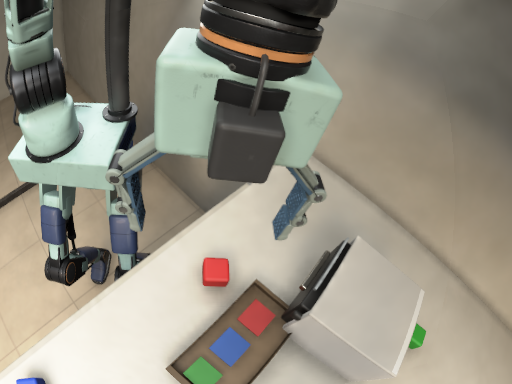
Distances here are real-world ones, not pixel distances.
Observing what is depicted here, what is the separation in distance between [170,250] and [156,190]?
1.119 meters

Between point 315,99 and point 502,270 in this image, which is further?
point 502,270

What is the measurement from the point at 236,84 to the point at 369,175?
2.351 feet

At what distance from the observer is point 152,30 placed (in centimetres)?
98.9

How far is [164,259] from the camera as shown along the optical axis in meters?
0.477

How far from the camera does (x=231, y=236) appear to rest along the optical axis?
1.816 feet

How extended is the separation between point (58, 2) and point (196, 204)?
104.00 inches

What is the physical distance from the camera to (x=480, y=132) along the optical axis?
444mm

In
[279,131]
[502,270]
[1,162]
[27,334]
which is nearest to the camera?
[279,131]

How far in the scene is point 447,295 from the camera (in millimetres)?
585

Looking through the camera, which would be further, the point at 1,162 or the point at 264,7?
the point at 1,162

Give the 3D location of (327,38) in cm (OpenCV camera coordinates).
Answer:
(19.6, -42.1, 58.8)

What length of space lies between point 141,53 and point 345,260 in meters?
1.368

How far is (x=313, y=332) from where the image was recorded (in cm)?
36.2

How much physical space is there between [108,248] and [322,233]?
1.133 meters

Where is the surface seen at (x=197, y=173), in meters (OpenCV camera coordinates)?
(-0.316, -0.100, 1.340)

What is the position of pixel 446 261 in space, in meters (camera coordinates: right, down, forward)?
(0.642, 0.234, 0.662)

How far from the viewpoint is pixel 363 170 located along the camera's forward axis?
0.732 meters

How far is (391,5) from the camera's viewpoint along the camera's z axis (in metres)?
0.434

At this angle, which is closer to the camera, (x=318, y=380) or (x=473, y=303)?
(x=318, y=380)

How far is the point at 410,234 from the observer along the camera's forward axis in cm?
71.0

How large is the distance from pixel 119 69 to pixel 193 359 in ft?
1.863

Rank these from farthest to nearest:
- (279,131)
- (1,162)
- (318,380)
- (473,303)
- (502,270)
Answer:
(1,162), (473,303), (502,270), (318,380), (279,131)
